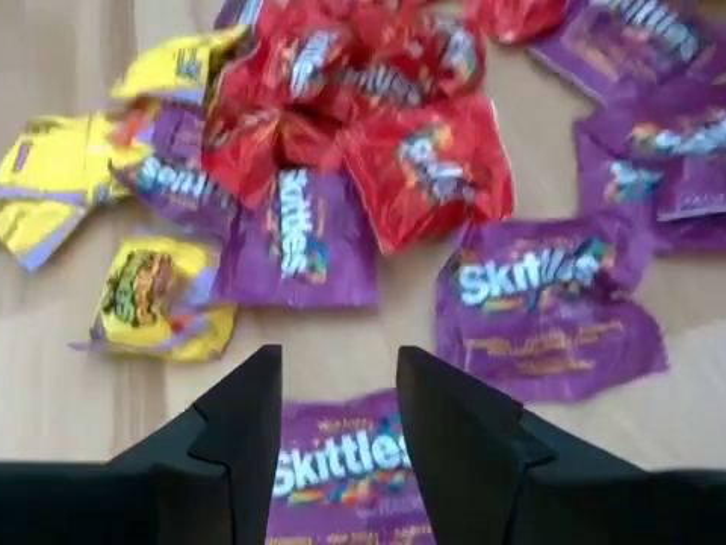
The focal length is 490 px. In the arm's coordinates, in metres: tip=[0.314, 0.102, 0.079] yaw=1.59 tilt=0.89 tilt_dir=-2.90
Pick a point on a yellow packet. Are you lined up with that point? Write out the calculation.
Yellow packet: at (29, 224)
Going straight down, the gripper lands at: (384, 428)
Error right in the picture ≈ -0.173 m
Error up in the picture ≈ 0.108 m
Picture right, in the arm's axes = (cos(yaw), sin(yaw)) = (cos(1.59), sin(1.59)) = (-0.019, 1.000)
Picture up, in the arm's axes = (-sin(yaw), cos(yaw)) = (-1.000, -0.019)
Move = error right × picture right + error up × picture up = -0.173 × (-0.019, 1.000) + 0.108 × (-1.000, -0.019) = (-0.105, -0.175) m
Goal = tip + move = (0.314, 0.102) + (-0.105, -0.175) = (0.209, -0.073) m
Distance to move = √((-0.105)² + (-0.175)²) = 0.204 m
Lined up (within 0.02 m)? 0.204 ≥ 0.02, so no
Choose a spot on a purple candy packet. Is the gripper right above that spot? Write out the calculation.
Purple candy packet: at (298, 262)
Going straight down, the gripper lands at: (384, 428)
Error right in the picture ≈ -0.030 m
Error up in the picture ≈ 0.069 m
Picture right, in the arm's axes = (cos(yaw), sin(yaw)) = (cos(1.59), sin(1.59)) = (-0.019, 1.000)
Picture up, in the arm's axes = (-sin(yaw), cos(yaw)) = (-1.000, -0.019)
Move = error right × picture right + error up × picture up = -0.030 × (-0.019, 1.000) + 0.069 × (-1.000, -0.019) = (-0.068, -0.031) m
Goal = tip + move = (0.314, 0.102) + (-0.068, -0.031) = (0.246, 0.071) m
Distance to move = √((-0.068)² + (-0.031)²) = 0.075 m
Lined up (within 0.02 m)? 0.075 ≥ 0.02, so no
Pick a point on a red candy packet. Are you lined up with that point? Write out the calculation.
Red candy packet: at (425, 161)
Going straight down, the gripper lands at: (384, 428)
Error right in the picture ≈ 0.027 m
Error up in the picture ≈ 0.108 m
Picture right, in the arm's axes = (cos(yaw), sin(yaw)) = (cos(1.59), sin(1.59)) = (-0.019, 1.000)
Picture up, in the arm's axes = (-sin(yaw), cos(yaw)) = (-1.000, -0.019)
Move = error right × picture right + error up × picture up = 0.027 × (-0.019, 1.000) + 0.108 × (-1.000, -0.019) = (-0.109, 0.025) m
Goal = tip + move = (0.314, 0.102) + (-0.109, 0.025) = (0.205, 0.127) m
Distance to move = √((-0.109)² + 0.025²) = 0.112 m
Lined up (within 0.02 m)? 0.112 ≥ 0.02, so no
